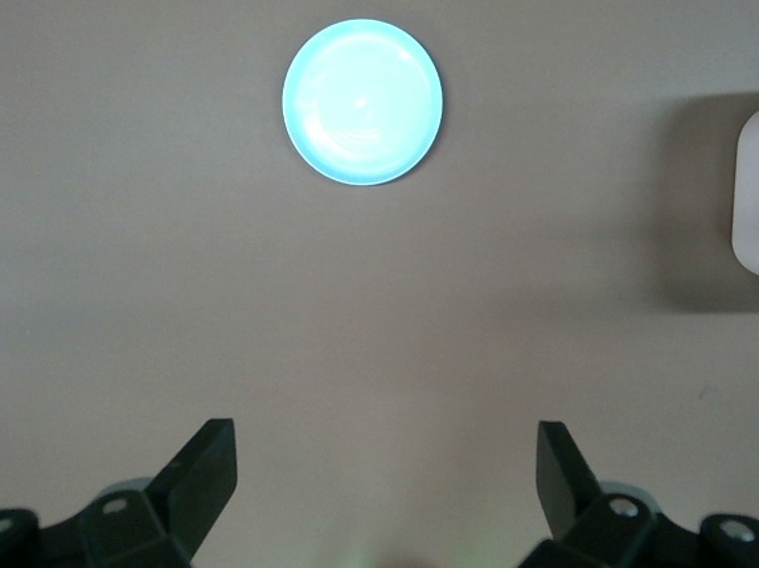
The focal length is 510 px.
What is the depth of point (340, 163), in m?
0.611
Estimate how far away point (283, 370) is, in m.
0.666
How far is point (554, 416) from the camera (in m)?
0.655
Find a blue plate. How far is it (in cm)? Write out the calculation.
Location: (362, 95)
Endpoints: (362, 20), (362, 184)
Apparent size = 184 − 20 = 164 px
Physical size ≈ 18.4 cm
Depth = focal length × physical size / apparent size = 510 × 18.4 / 164 = 57.2 cm
